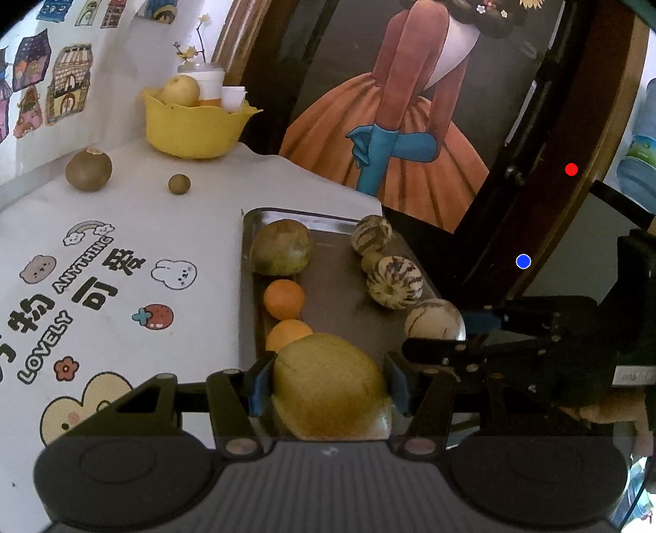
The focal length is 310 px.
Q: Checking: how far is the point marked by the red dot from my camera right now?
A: 59.5 cm
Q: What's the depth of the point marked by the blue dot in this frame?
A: 74.5 cm
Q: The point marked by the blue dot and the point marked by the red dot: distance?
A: 31.5 cm
